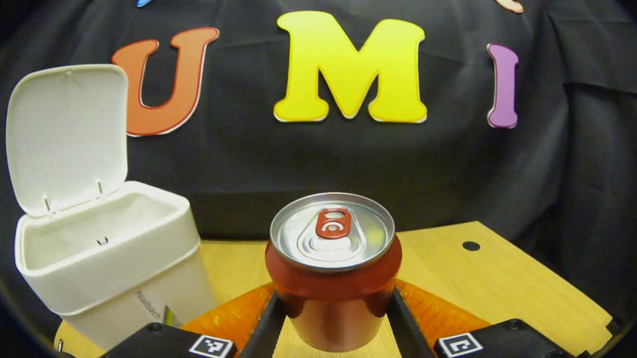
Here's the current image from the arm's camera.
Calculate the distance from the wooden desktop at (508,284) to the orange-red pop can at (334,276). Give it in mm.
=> 487 mm
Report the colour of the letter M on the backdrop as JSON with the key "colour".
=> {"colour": "yellow"}
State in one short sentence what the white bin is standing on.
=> The white bin is standing on the wooden table.
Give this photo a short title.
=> Gripper holding a drink can
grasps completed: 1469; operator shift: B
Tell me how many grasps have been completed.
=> 1469 grasps
